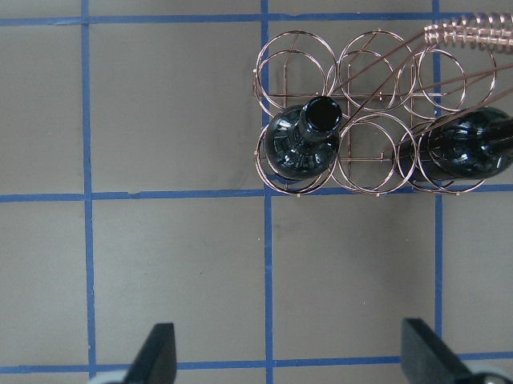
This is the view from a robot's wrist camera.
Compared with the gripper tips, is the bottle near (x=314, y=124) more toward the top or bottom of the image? The bottle near (x=314, y=124) is nearer the top of the image than the gripper tips.
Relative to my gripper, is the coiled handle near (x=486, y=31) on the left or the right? My answer: right.
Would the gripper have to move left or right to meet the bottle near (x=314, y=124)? Should be right.
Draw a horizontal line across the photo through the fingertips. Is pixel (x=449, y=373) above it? No.
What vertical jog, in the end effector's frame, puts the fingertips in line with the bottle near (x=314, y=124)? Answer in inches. It's 4 in up in the gripper's frame.
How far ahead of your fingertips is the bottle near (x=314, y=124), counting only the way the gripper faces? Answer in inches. I'd say 4 in.
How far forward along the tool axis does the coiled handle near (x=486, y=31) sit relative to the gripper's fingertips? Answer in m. 0.04 m in the pointing direction.
